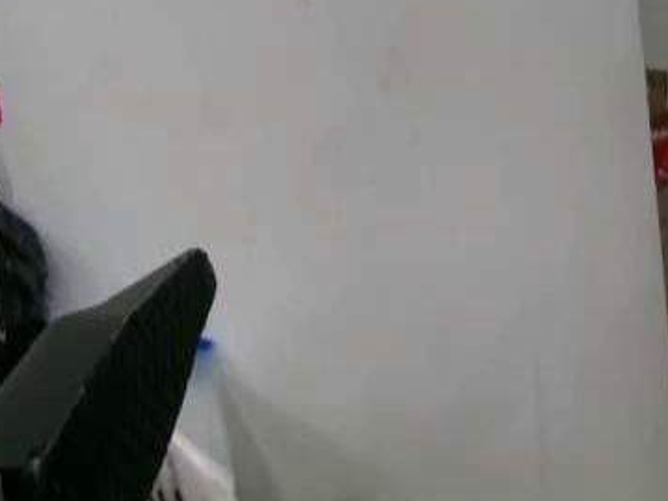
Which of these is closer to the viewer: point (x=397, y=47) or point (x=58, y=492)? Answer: Point (x=58, y=492).
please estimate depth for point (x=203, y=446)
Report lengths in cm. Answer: 44.0 cm.
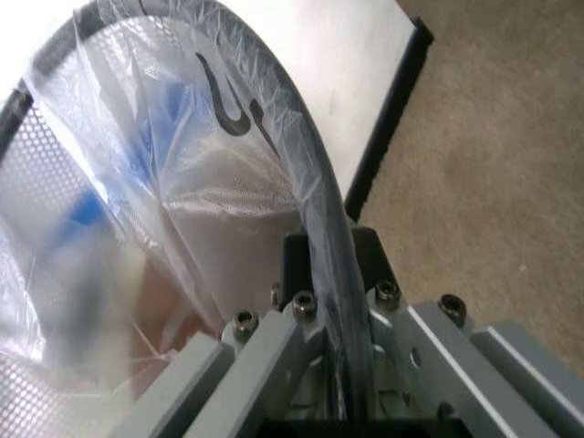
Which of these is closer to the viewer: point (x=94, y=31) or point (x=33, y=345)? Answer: Point (x=94, y=31).
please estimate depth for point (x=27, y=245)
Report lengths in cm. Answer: 17.0 cm.
